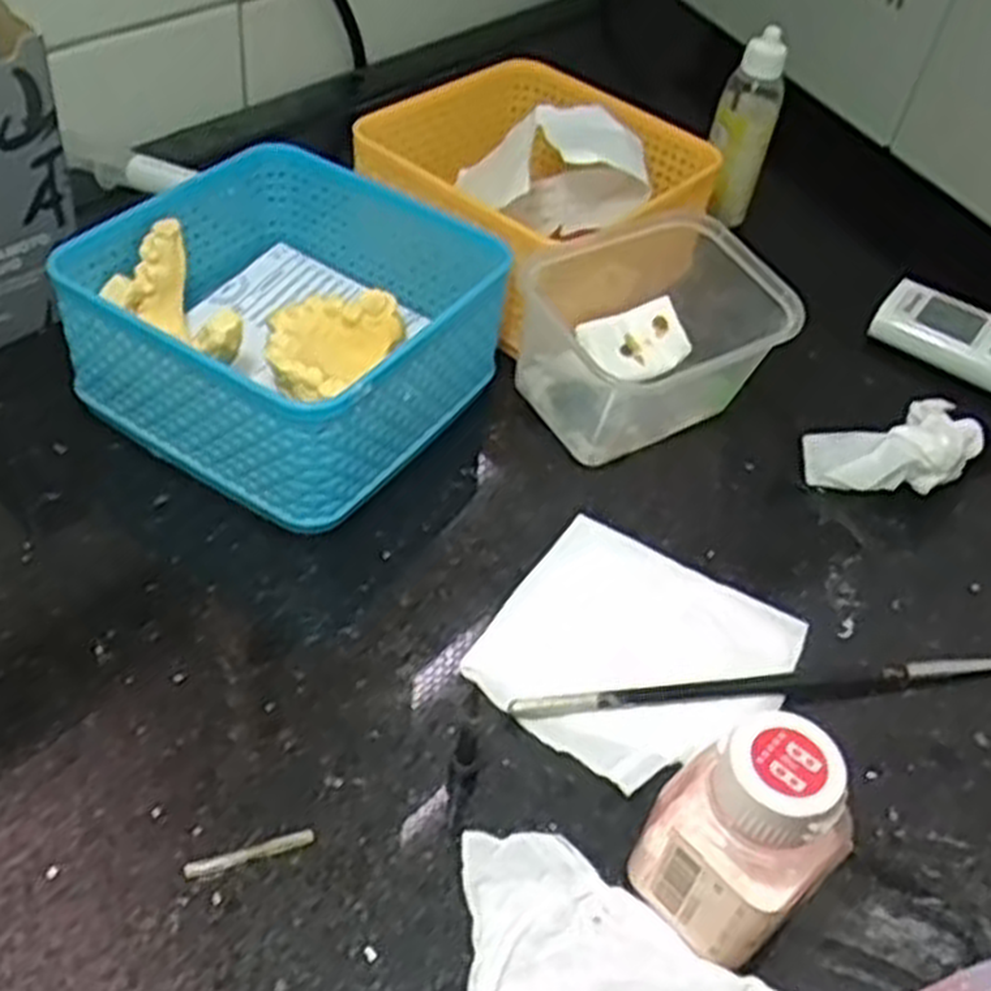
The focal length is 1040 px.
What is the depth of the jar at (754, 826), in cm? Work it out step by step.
Edges: (661, 917), (835, 742)
Physical span ≈ 6.5 cm
Span in the image = √((835 − 661)² + (917 − 742)²) = 247 px
Depth = focal length × physical span ÷ span in the image = 1040 × 6.5 ÷ 247 = 27.4 cm
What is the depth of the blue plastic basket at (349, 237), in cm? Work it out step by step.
Edges: (70, 239), (436, 439)
Physical span ≈ 16.6 cm
Span in the image = √((436 − 70)² + (439 − 239)²) = 417 px
Depth = focal length × physical span ÷ span in the image = 1040 × 16.6 ÷ 417 = 41.4 cm
